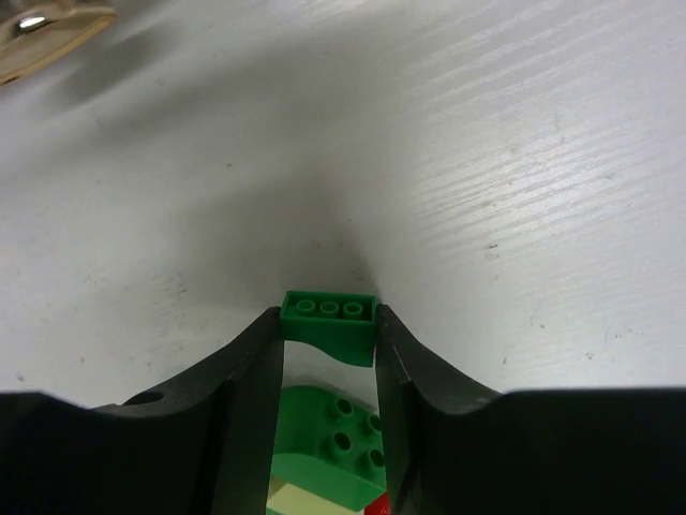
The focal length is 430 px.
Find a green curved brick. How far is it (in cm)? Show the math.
Pixel: (337, 322)
Opposite edges: (326, 352), (329, 293)
Size in the image = √((329 − 326)² + (352 − 293)²) = 59 px
Physical size ≈ 2.0 cm
Distance from the camera = focal length × physical size / size in the image = 430 × 2.0 / 59 = 14.6 cm
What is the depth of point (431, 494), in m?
0.064
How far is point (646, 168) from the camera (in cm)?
12.4
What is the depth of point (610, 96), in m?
0.115
